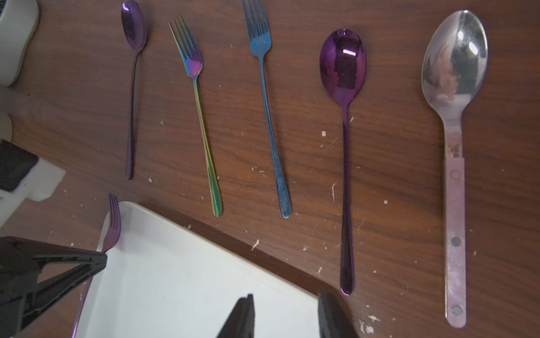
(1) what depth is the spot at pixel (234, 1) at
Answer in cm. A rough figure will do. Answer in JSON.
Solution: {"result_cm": 27}
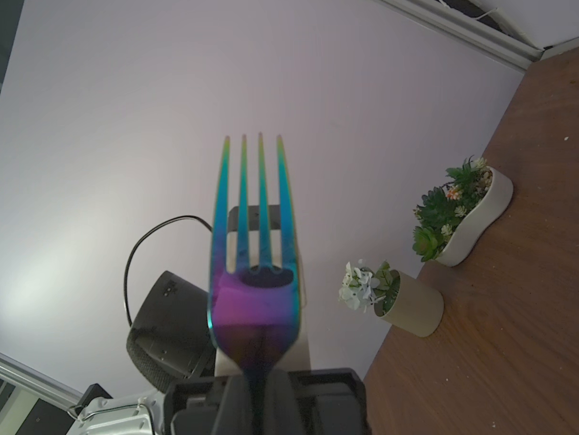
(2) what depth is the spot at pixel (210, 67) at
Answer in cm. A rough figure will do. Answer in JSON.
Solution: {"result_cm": 65}
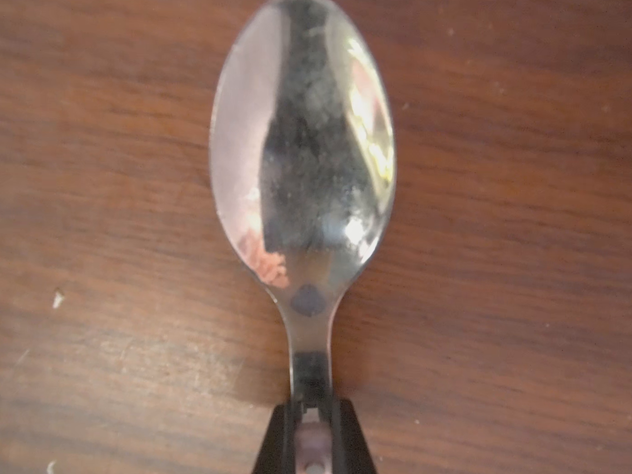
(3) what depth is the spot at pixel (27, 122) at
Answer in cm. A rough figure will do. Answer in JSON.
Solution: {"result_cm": 8}
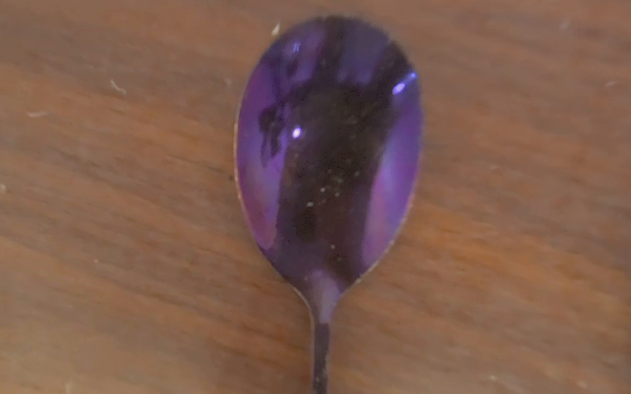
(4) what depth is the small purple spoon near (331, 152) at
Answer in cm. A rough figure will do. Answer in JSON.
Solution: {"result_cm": 10}
